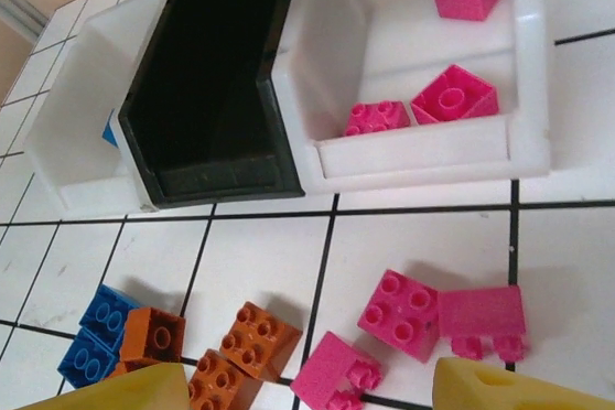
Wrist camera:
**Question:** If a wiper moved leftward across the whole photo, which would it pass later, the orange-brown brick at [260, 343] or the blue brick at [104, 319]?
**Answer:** the blue brick

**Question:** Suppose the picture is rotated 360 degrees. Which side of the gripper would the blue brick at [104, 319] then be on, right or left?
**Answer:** left

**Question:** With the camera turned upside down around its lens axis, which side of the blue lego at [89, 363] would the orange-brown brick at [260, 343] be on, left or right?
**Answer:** left

